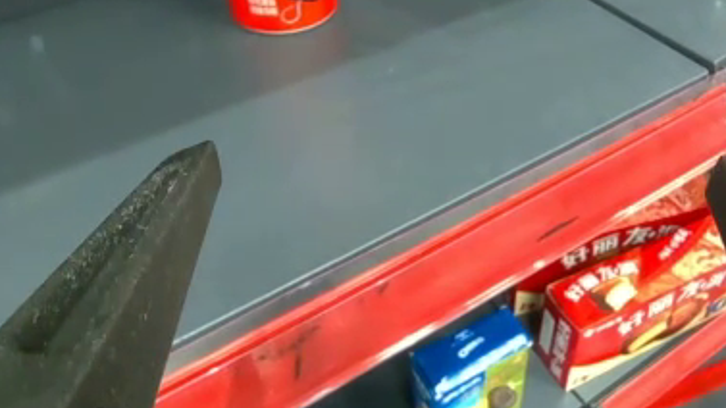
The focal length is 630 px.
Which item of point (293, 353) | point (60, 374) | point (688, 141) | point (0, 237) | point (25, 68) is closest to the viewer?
point (60, 374)

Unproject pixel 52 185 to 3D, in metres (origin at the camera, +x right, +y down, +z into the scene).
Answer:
(-0.139, -0.008, 0.299)

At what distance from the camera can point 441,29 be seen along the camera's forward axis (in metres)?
0.367

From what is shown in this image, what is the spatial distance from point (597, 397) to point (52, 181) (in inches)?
21.97

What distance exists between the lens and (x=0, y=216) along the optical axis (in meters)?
0.288

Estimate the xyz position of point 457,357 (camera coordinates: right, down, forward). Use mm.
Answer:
(82, 132, 540)

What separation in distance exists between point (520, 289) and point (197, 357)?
46.3 cm

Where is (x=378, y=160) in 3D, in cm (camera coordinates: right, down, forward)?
(0.8, -1.9, 29.3)

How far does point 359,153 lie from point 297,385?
10.8 cm

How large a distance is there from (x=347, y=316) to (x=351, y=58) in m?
0.160

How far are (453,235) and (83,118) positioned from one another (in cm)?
19.9

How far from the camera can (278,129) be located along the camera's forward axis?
314 mm

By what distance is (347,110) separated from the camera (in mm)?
320

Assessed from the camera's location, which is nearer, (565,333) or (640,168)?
(640,168)

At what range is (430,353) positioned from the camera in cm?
54.4

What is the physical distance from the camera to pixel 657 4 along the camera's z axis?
1.218ft

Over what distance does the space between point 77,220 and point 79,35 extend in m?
0.157

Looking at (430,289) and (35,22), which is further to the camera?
(35,22)

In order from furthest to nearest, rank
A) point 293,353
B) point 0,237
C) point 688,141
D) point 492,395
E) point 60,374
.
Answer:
point 492,395 > point 688,141 > point 0,237 > point 293,353 > point 60,374

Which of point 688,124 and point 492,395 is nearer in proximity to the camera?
point 688,124

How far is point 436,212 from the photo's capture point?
0.268 metres

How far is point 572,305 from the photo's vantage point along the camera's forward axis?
0.593 meters

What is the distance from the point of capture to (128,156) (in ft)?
1.014
